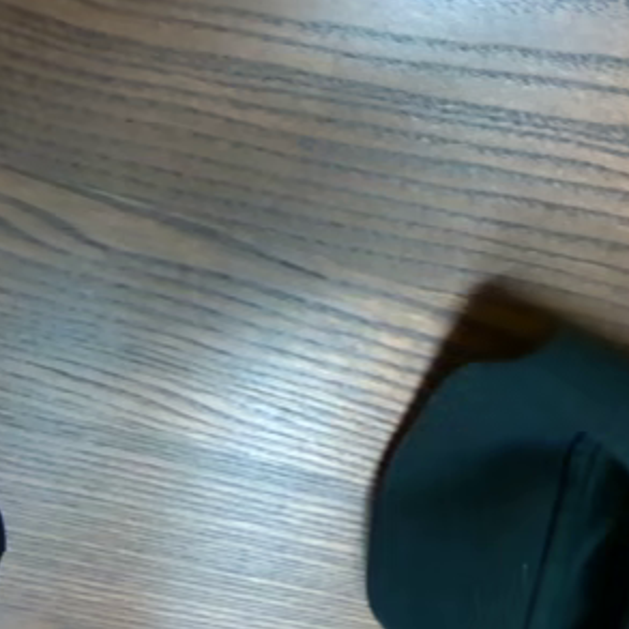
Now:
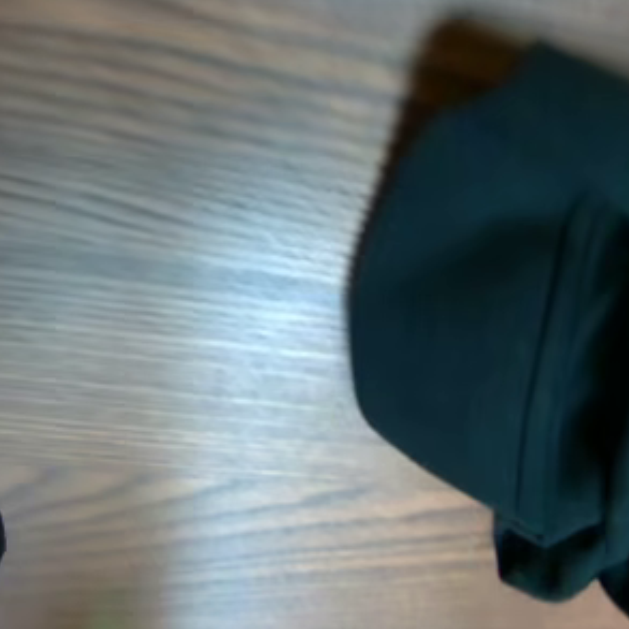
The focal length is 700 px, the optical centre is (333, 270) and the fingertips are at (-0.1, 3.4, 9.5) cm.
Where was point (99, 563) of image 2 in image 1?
out of view
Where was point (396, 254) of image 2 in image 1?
[420, 464]
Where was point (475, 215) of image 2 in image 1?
[492, 441]
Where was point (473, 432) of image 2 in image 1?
out of view
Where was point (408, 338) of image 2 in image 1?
[422, 541]
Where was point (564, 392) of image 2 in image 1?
[561, 612]
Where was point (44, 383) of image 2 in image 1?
[82, 546]
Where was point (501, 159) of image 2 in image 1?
[519, 400]
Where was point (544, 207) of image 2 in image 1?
[550, 436]
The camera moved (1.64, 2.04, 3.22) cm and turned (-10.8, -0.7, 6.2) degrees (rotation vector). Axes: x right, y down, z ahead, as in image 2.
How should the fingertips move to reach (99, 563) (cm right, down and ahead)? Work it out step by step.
Same point in image 1: out of view, so can't triangulate
Estimated depth ~ 26.9 cm
Right of the camera ~ -9.1 cm
Down from the camera ~ 11.4 cm
From the fingertips = (right, down, depth) - fingertips = (-9.1, 11.4, 26.9) - (-0.1, 3.4, 9.5) = (-9.0, 8.0, 17.4) cm
Between the fingers? no
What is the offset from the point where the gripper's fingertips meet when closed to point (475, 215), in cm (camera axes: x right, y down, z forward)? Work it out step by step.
Same point in image 1: (492, 441)
Lens distortion: small
With the camera's turn undone = (492, 441) rotated by (10.8, 0.7, -6.2) degrees = (507, 288)
Disparity in y = 288 - 215 = 73 px
Pixels from centre = 288 - 270 = 18 px
Depth = (focal length * move down - pixels from centre * move ahead) / disparity = (700 * 2.04 - 18 * 3.22) / 73 = (1428 - 57.96) / 73 = 1370.04 / 73 = 18.8 cm
Right of the camera = (x - centre x) * depth / focal length = (475 - 333) * 18.8 / 700 = 3.8 cm
Down from the camera = (y - centre y) * depth / focal length = (215 - 270) * 18.8 / 700 = -1.5 cm
From the fingertips = (right, down, depth) - fingertips = (3.8, -1.5, 18.8) - (-0.1, 3.4, 9.5) = (3.9, -4.9, 9.3) cm
Between the fingers? no
